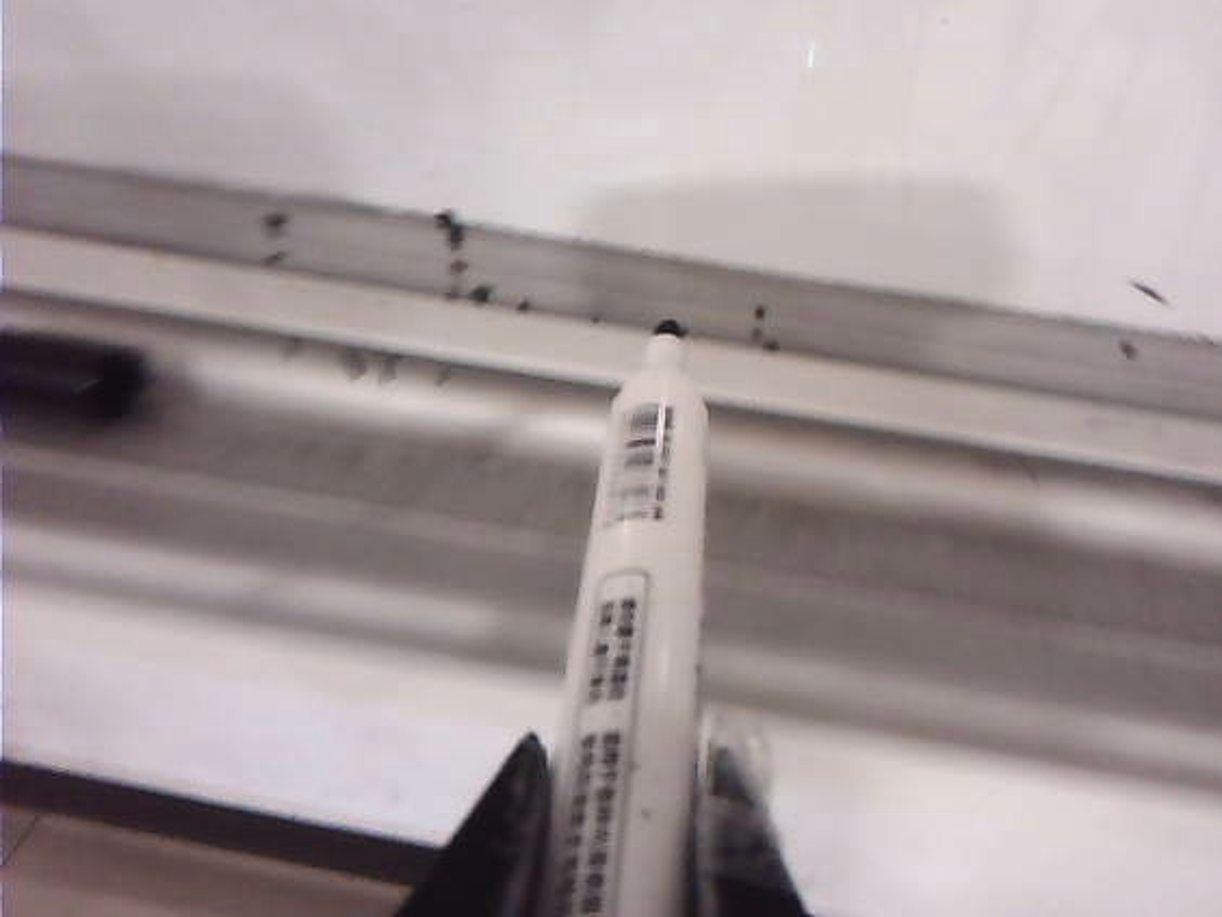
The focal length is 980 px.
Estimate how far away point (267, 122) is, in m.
0.188
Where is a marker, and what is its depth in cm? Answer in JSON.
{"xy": [629, 731], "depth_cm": 9.4}
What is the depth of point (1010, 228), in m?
0.180
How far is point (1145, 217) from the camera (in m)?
0.175
